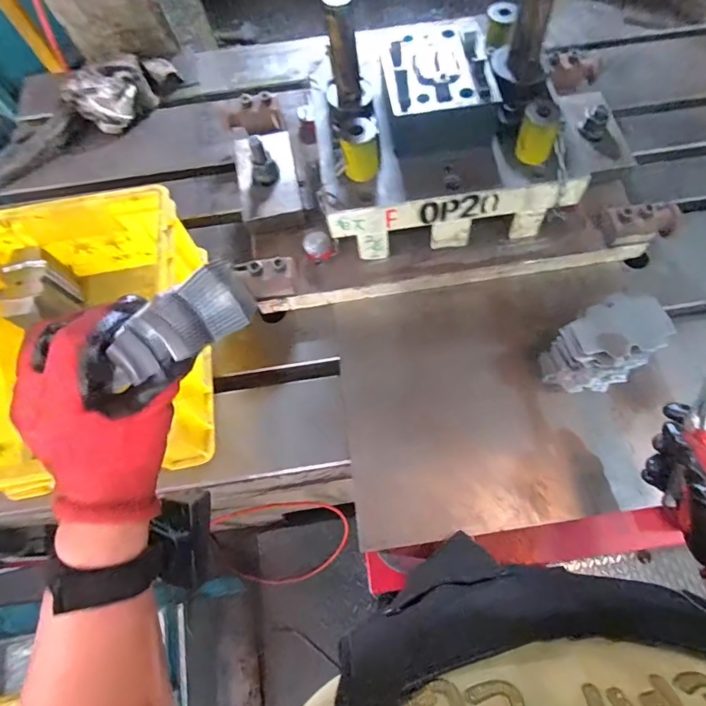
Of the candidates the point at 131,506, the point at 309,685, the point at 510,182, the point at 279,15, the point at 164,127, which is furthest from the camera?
the point at 279,15

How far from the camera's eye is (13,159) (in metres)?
0.88

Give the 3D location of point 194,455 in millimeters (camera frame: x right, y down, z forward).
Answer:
(-192, 128, 552)

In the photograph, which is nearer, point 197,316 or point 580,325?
point 197,316

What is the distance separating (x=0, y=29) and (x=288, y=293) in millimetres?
1442

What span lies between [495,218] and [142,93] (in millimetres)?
729

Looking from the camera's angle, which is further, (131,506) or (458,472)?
(458,472)

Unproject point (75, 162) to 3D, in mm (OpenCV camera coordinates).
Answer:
(-490, -339, 847)

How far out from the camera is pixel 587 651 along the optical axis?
22.1 cm

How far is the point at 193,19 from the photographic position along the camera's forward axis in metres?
1.18

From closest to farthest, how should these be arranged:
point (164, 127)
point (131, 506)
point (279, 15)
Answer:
point (131, 506) → point (164, 127) → point (279, 15)

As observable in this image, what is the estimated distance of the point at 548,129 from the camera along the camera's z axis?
50.8 cm

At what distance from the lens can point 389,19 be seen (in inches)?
67.70

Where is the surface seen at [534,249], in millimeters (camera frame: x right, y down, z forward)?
(269, -150, 621)

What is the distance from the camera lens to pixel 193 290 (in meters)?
0.27

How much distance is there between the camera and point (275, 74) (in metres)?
0.94

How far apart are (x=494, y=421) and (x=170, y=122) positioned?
816mm

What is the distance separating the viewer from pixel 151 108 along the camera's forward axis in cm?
88.2

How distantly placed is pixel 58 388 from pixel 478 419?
0.44m

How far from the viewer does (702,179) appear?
32.29 inches

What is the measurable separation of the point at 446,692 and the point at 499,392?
0.40 meters

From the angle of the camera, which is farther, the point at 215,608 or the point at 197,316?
the point at 215,608

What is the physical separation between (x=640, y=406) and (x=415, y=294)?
330mm
